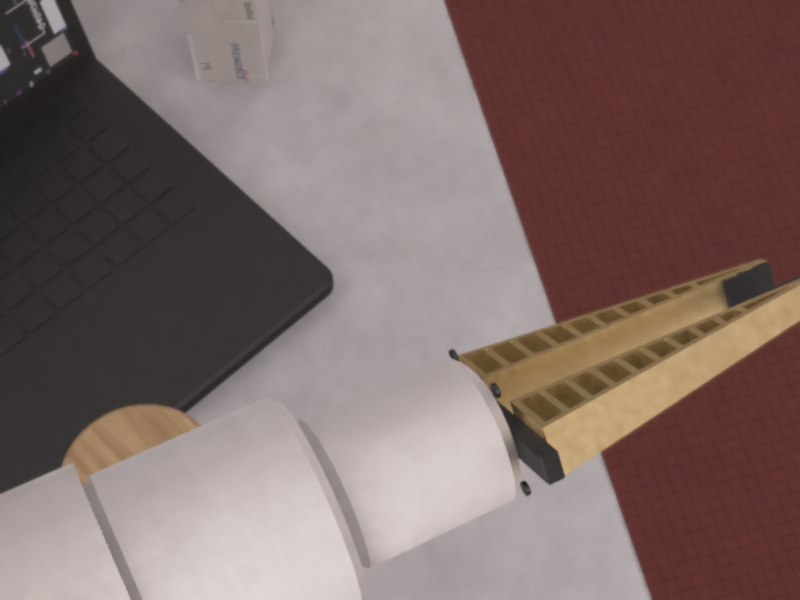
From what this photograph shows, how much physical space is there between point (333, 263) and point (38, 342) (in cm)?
16.0

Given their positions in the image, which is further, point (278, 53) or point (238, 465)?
point (278, 53)

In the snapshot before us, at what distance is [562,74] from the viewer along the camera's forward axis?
1717mm

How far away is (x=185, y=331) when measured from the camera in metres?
0.795

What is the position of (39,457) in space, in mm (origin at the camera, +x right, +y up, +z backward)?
(-178, -78, -761)

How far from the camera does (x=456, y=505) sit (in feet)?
1.533

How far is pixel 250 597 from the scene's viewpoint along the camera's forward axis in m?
0.440

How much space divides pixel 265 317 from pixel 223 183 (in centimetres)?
8.9

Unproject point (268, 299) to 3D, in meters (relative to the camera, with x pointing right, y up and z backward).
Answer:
(-0.069, 0.000, -0.803)

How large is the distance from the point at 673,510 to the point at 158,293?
0.779 meters

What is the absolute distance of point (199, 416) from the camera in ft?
2.569

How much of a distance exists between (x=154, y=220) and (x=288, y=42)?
14.9 cm

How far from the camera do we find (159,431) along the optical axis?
2.123 feet

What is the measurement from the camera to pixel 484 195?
847mm

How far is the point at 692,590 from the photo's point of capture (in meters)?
1.413

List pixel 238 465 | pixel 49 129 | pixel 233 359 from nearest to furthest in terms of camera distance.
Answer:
1. pixel 238 465
2. pixel 233 359
3. pixel 49 129

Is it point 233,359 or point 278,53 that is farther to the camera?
point 278,53

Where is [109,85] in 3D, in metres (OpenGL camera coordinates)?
(-0.166, 0.122, -0.877)

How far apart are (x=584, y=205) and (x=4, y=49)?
88.9 cm

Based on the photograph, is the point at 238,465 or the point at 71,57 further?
the point at 71,57

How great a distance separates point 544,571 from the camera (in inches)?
29.03

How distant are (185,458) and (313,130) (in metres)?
0.444

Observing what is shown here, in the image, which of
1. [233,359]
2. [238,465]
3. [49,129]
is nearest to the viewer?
[238,465]
